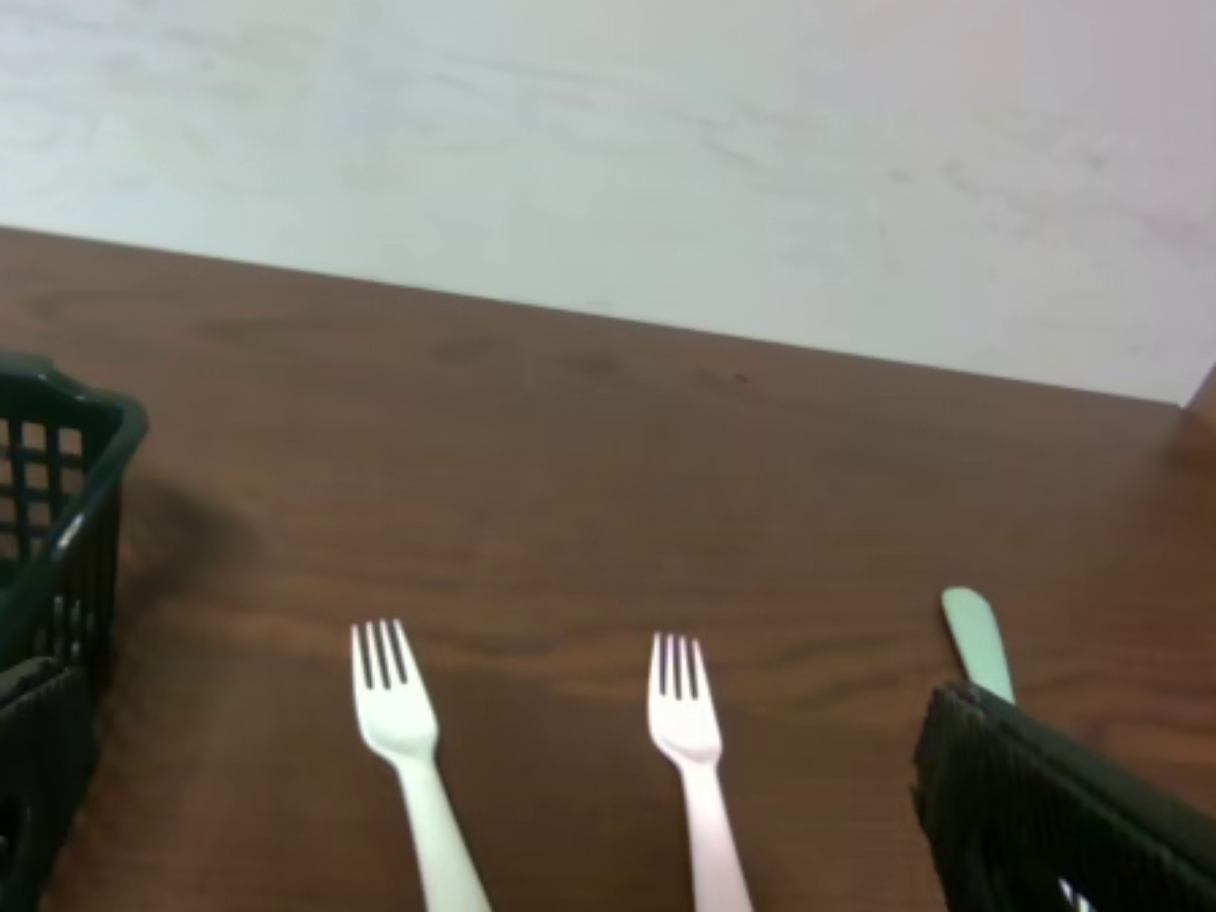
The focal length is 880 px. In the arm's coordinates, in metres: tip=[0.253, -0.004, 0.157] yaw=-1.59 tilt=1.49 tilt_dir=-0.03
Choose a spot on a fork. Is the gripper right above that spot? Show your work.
Fork: pixel (392, 707)
Where the gripper would land: below the image
Error right in the image ≈ -0.021 m
Error up in the image ≈ 0.153 m
Image right, in the arm's axes = (cos(yaw), sin(yaw)) = (cos(-1.59), sin(-1.59)) = (-0.019, -1.000)
Image up, in the arm's axes = (-sin(yaw), cos(yaw)) = (1.000, -0.019)
Move = error right * image right + error up * image up = -0.021 * (-0.019, -1.000) + 0.153 * (1.000, -0.019) = (0.153, 0.018) m
Target = tip + move = (0.253, -0.004) + (0.153, 0.018) = (0.406, 0.014) m
Length of the move = sqrt(0.153^2 + 0.018^2) = 0.154 m
Lined up (within 0.02 m)? 0.154 >= 0.02, so no
